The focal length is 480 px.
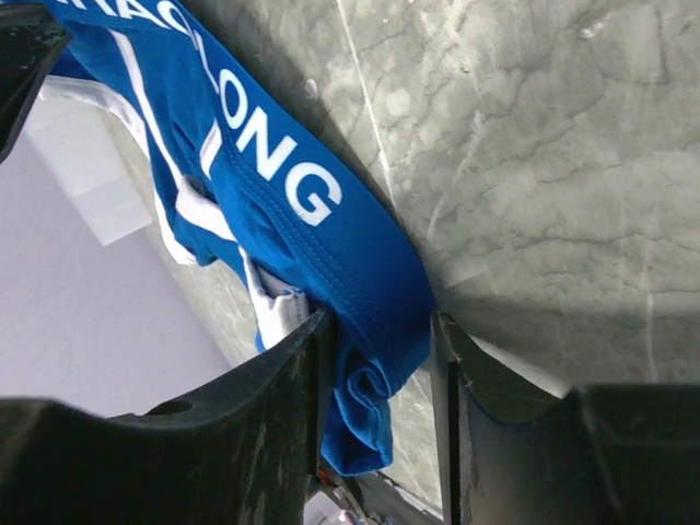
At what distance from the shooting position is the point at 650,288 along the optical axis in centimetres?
8.5

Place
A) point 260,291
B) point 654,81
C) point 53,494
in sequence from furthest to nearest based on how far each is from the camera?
point 260,291 → point 654,81 → point 53,494

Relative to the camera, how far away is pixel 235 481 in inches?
2.58

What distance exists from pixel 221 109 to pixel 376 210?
66mm

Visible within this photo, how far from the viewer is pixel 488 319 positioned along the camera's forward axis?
0.134 metres

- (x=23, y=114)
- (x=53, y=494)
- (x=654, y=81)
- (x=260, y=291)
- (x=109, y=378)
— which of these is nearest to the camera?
(x=53, y=494)

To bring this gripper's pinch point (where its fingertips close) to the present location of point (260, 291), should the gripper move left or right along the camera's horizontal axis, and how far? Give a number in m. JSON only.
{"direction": "left", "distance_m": 0.043}

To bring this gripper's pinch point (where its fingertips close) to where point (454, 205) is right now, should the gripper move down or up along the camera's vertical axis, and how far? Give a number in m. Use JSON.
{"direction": "up", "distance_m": 0.033}

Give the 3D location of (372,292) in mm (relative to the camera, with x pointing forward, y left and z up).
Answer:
(141, -7, -9)

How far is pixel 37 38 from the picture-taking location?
0.213 metres

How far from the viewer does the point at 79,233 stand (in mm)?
690

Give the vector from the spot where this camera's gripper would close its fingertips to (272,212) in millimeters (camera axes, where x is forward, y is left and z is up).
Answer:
(6, 35, 34)

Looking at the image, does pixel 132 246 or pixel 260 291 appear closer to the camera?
pixel 260 291

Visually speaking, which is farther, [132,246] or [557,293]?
[132,246]

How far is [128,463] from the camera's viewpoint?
0.153ft

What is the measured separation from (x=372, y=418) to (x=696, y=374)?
0.315ft

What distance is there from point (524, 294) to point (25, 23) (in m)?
0.223

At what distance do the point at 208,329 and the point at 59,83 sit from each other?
0.476m

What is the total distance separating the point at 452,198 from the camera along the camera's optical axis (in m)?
0.119

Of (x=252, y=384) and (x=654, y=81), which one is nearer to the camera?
(x=654, y=81)

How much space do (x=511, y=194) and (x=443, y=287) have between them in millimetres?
48

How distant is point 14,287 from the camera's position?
657mm

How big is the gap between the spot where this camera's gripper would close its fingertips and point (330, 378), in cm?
2.6

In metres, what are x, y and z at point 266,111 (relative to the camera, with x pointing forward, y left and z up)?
(0.148, 0.025, 0.046)

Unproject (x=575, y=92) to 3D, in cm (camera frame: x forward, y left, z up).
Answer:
(7.8, -3.9, 2.9)

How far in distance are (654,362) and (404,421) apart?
0.162m

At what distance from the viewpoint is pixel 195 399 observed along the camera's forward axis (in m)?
0.084
